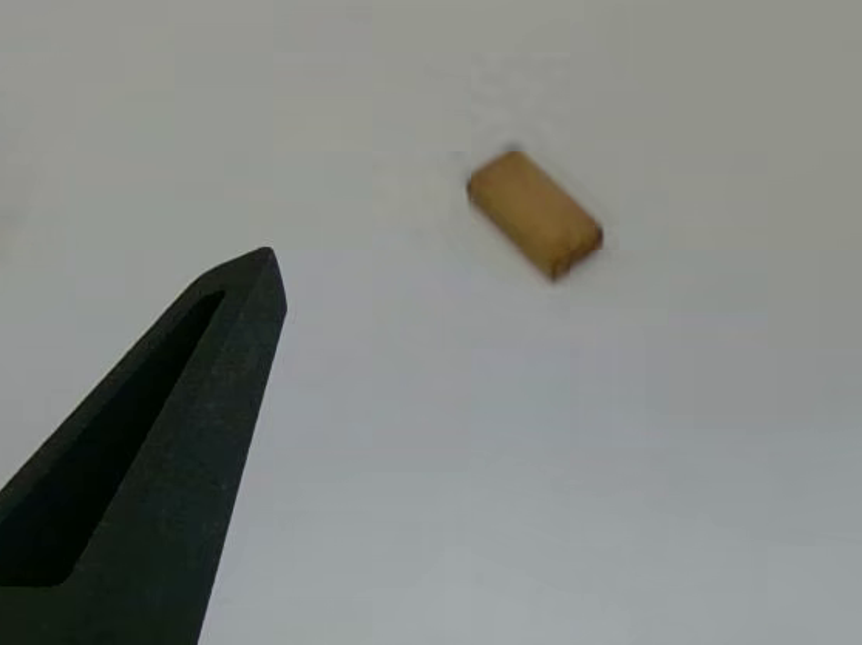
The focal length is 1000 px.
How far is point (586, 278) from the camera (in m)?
0.428
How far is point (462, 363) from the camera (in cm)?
40.6
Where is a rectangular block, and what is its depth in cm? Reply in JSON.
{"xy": [518, 198], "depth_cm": 42.5}
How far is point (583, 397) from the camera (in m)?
0.399
